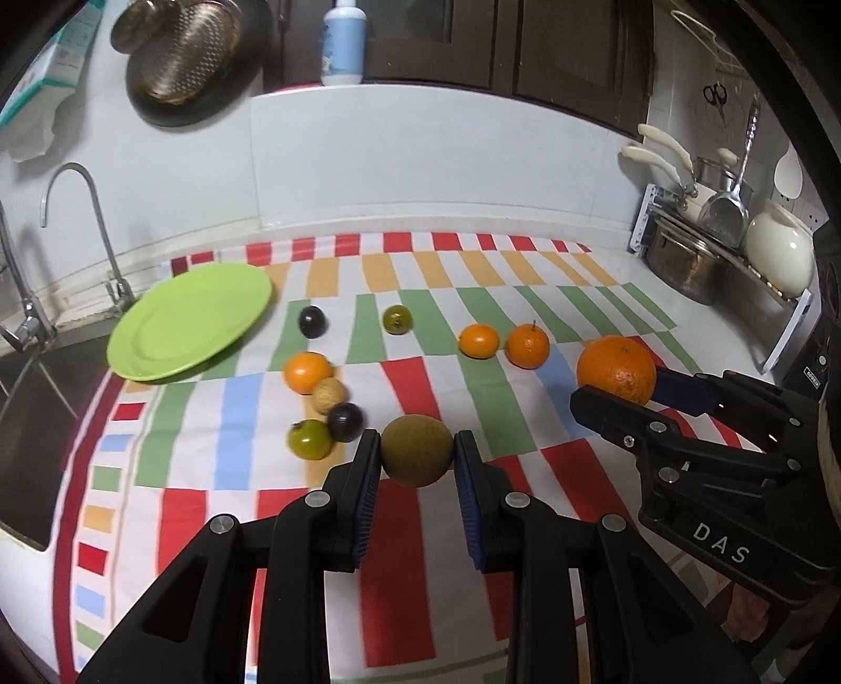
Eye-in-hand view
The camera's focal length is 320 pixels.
> Can you estimate how wide the tan fruit at (416, 445) actually is? I need it in inches. Digits only.
1.0
> So how far away from us is the tan fruit at (416, 445) in this picture? I need it in inches. Digits only.
4.2
> Can you tell me whether the striped cloth or the green plate is closer to the camera?
striped cloth
